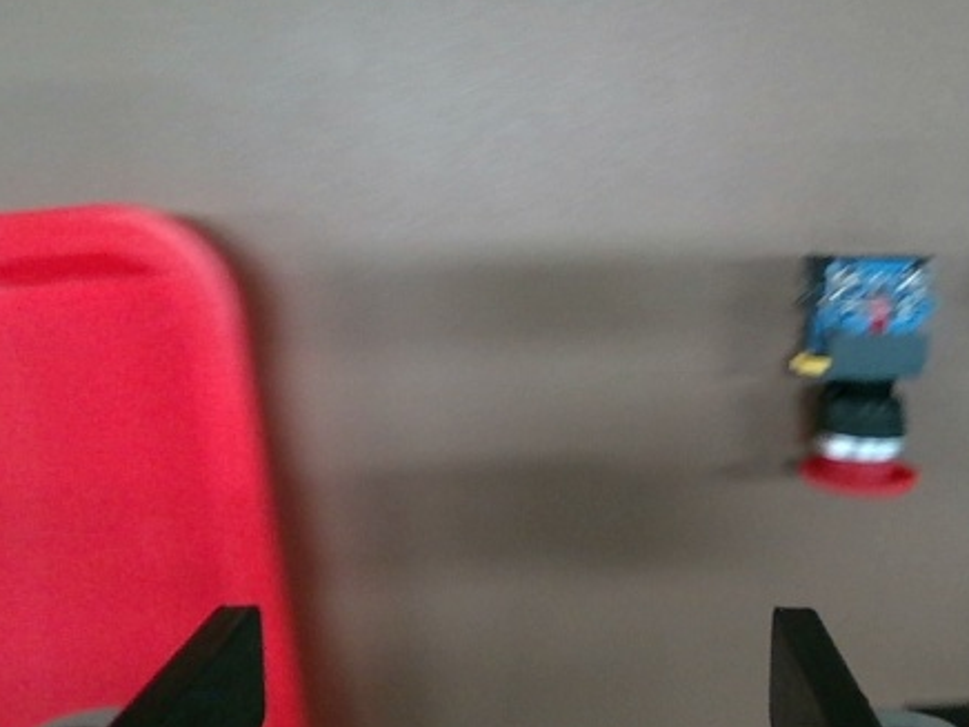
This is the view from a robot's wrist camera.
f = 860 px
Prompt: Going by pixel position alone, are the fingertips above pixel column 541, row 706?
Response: yes

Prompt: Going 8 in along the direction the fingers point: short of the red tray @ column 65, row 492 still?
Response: no

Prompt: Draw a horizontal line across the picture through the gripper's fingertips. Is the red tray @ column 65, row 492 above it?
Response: yes

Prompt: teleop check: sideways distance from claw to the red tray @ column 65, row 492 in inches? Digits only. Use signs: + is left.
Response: +6.5

